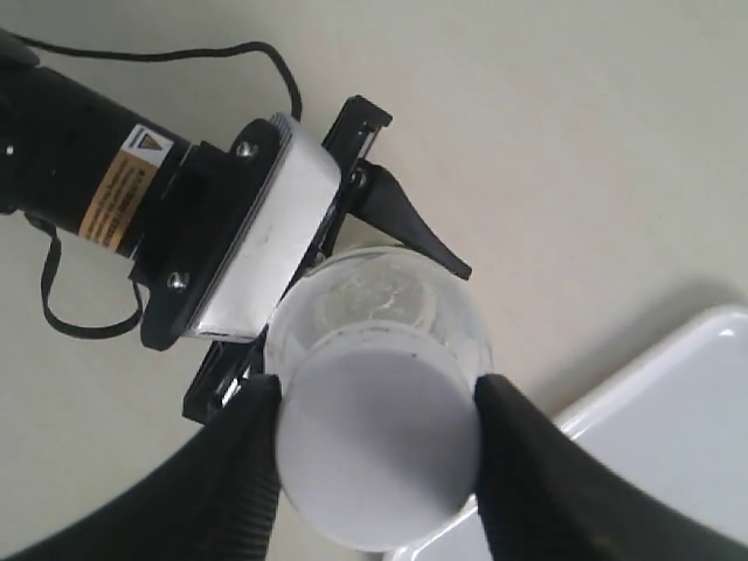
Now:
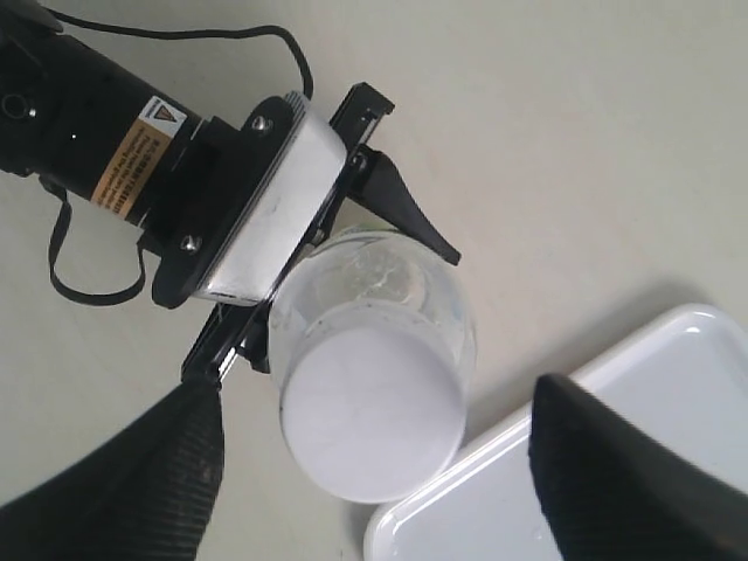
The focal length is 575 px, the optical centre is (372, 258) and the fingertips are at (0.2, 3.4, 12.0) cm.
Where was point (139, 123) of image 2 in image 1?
[122, 154]
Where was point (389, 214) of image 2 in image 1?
[392, 229]
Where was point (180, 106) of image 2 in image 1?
[167, 132]
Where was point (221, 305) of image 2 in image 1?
[218, 340]
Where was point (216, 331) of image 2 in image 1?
[217, 363]
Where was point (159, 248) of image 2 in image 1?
[148, 283]
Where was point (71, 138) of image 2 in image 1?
[52, 174]
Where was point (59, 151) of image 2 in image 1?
[40, 187]
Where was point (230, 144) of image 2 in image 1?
[219, 170]
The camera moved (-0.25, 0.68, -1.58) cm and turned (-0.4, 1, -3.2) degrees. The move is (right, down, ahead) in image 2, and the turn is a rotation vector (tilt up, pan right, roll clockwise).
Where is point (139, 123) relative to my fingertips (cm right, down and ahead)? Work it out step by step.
Match in image 1: (122, 154)
Lens distortion: small
With the camera's turn undone = (122, 154) rotated by (0.4, -1, 3.2) degrees = (116, 135)
Disparity in x = 116 - 139 = -23 px
Pixels from centre = 116 - 372 = -256 px
Depth = (focal length * move right - pixels from centre * move ahead) / disparity = (575 * (-0.25) - (-256) * (-1.58)) / (-23) = (-143.75 - 404.48) / (-23) = -548.23 / (-23) = 23.8 cm
Right of the camera = (x - centre x) * depth / focal length = (139 - 372) * 23.8 / 575 = -9.6 cm
Down from the camera = (y - centre y) * depth / focal length = (123 - 258) * 23.8 / 575 = -5.6 cm
From the fingertips = (right, down, depth) - fingertips = (-9.6, -5.6, 23.8) - (0.2, 3.4, 12.0) = (-9.8, -9.0, 11.8) cm
Between the fingers? no
